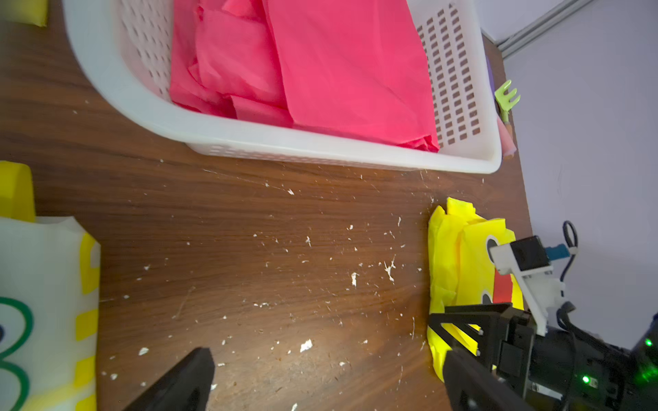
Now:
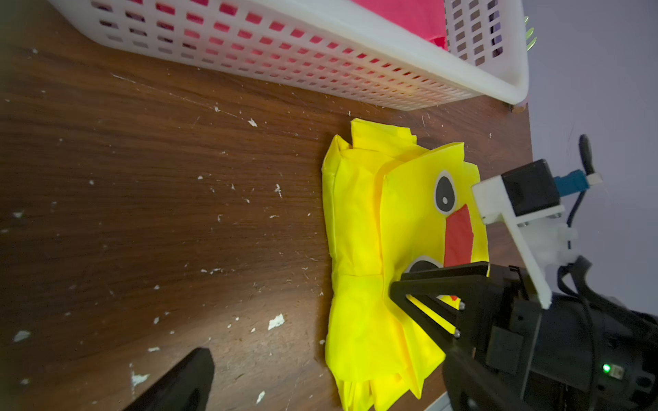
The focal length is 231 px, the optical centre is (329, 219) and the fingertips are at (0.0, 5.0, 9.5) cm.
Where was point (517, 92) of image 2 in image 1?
[491, 164]
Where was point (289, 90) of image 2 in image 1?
[317, 165]
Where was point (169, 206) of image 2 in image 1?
[234, 257]
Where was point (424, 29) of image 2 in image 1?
[416, 130]
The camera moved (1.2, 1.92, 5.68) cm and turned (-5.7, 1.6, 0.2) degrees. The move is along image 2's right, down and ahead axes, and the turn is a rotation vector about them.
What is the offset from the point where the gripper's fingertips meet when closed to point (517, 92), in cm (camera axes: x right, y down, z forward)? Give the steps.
Same point in image 1: (491, 164)
Lens distortion: small
With the camera's turn undone = (491, 164) rotated by (5.7, -1.6, -0.2) degrees = (486, 140)
Shift in y = 140 - 92 = 48 px
Pixels from centre = 140 - 219 = -79 px
Depth = (focal length · move down - pixels from centre · move ahead) / shift = (231 · 1.92 - (-79) · 5.68) / 48 = (443.52 - (-448.72)) / 48 = 892.24 / 48 = 18.6 cm
Right of the camera ≈ 15.2 cm
Down from the camera ≈ -9.7 cm
From the fingertips = (right, down, depth) - fingertips = (15.2, -9.7, 18.6) - (0.0, 5.0, 9.5) = (15.2, -14.7, 9.1) cm
If I closed now, would that point be between the fingertips? no
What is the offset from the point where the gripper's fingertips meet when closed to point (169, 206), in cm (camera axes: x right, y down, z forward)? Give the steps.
Same point in image 1: (234, 257)
Lens distortion: small
With the camera's turn undone = (234, 257) rotated by (5.7, -1.6, -0.2) degrees = (228, 234)
Shift in x = 228 - 169 = 59 px
Pixels from centre = 228 - 329 = -101 px
Depth = (focal length · move right - pixels from centre · move ahead) / shift = (231 · 1.2 - (-101) · 5.68) / 59 = (277.2 - (-573.68)) / 59 = 850.88 / 59 = 14.4 cm
Right of the camera = (x - centre x) · depth / focal length = (169 - 329) · 14.4 / 231 = -10.0 cm
Down from the camera = (y - centre y) · depth / focal length = (206 - 219) · 14.4 / 231 = -0.8 cm
From the fingertips = (right, down, depth) - fingertips = (-10.0, -0.8, 14.4) - (0.0, 5.0, 9.5) = (-10.0, -5.8, 4.9) cm
If I closed now, would that point be between the fingertips? no
